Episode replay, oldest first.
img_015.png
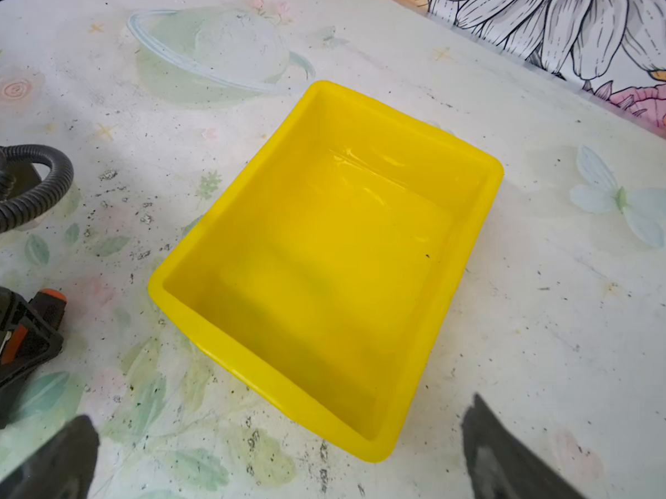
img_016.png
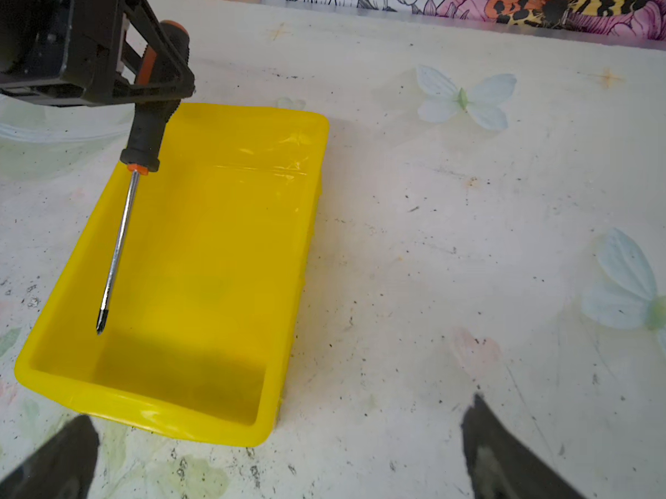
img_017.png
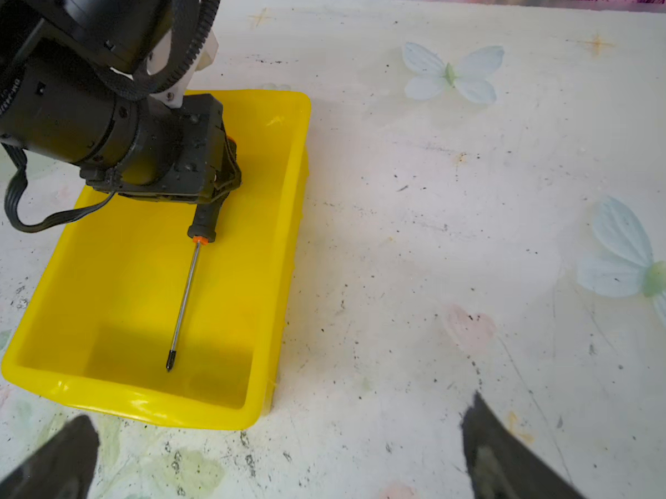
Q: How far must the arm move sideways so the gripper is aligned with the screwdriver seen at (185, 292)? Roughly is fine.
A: 8 cm left
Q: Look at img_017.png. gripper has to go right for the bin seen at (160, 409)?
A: No
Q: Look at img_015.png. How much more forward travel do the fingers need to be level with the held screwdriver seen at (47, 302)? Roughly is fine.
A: 18 cm
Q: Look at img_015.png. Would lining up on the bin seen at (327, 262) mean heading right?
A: Yes
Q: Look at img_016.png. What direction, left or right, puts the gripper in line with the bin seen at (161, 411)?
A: Left
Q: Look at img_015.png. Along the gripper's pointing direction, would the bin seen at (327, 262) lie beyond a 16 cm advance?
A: Yes
